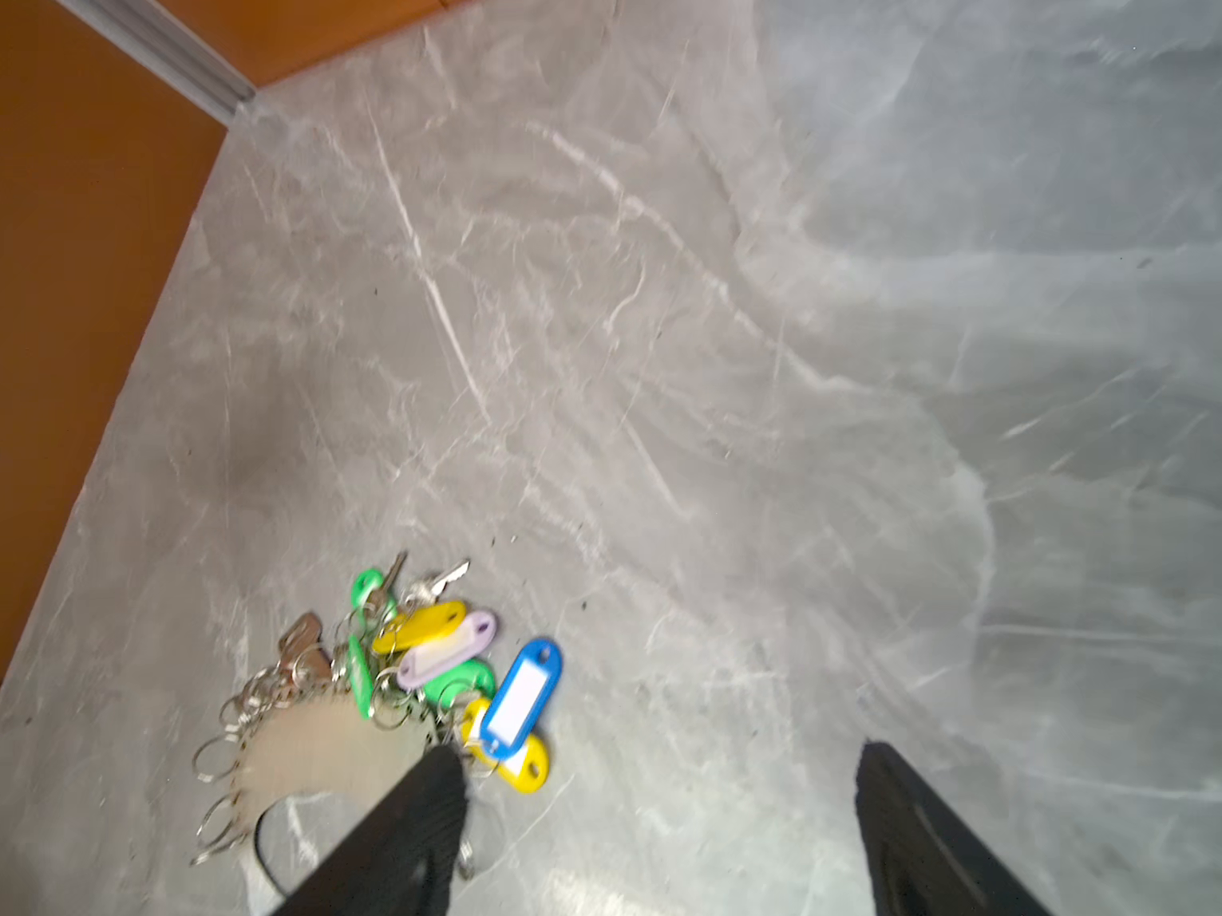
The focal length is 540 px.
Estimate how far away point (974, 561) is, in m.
0.180
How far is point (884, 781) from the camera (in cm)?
8.4
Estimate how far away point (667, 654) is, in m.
0.218
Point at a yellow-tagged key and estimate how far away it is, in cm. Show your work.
Pixel: (429, 623)
Opposite edges: (375, 640), (466, 613)
Span in the image = sqrt((466 - 375)**2 + (640 - 613)**2) = 95 px
Actual span ~ 5.0 cm
Distance from the camera = focal length * actual span / span in the image = 540 * 5.0 / 95 = 28.4 cm
